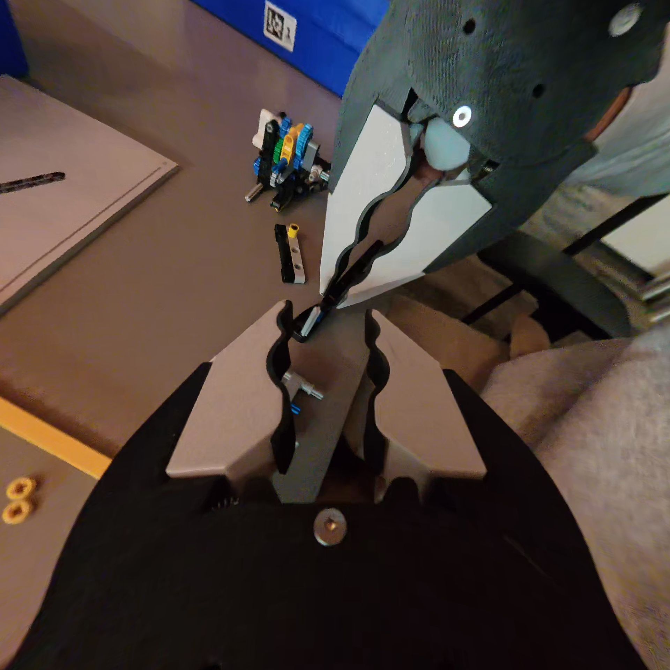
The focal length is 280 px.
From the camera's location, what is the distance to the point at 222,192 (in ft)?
0.758

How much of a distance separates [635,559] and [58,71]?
0.487m

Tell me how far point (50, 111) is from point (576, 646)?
0.353 m

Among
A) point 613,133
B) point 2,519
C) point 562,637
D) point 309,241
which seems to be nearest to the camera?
point 562,637

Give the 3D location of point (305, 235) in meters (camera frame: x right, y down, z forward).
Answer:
(-0.026, -0.086, 0.243)

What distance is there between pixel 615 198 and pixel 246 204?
4.143 meters

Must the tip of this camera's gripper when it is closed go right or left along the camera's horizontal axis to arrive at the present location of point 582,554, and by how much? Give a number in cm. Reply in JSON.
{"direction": "right", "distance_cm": 4.4}

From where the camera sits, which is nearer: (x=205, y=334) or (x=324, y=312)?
(x=205, y=334)

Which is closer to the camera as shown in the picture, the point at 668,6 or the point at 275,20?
the point at 668,6

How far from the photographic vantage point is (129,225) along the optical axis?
0.189m

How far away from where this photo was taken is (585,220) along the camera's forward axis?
2444 millimetres

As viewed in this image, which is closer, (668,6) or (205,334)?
(668,6)

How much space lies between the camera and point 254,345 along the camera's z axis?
0.339 ft

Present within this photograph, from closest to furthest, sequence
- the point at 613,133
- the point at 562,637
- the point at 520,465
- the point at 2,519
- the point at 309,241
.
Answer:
the point at 562,637 → the point at 520,465 → the point at 2,519 → the point at 613,133 → the point at 309,241

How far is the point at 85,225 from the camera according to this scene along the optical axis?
174 millimetres

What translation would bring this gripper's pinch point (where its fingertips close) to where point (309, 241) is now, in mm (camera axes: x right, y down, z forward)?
(-22, -66, 89)

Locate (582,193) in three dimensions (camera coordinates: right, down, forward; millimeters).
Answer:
(2451, -1401, 2783)

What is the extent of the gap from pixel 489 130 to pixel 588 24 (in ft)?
0.102

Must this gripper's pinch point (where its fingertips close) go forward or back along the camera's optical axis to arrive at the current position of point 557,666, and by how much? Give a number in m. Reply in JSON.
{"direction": "back", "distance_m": 0.116}

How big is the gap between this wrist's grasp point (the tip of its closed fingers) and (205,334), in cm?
8.4

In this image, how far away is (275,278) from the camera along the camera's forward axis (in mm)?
212

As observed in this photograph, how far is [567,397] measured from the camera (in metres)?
0.204

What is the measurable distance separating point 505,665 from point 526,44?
14.8 centimetres

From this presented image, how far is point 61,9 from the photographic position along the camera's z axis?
0.260 metres

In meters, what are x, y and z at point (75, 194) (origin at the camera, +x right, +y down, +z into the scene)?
(-0.167, -0.091, 0.181)

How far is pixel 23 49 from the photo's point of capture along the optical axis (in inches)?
8.80

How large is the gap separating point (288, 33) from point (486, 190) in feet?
1.336
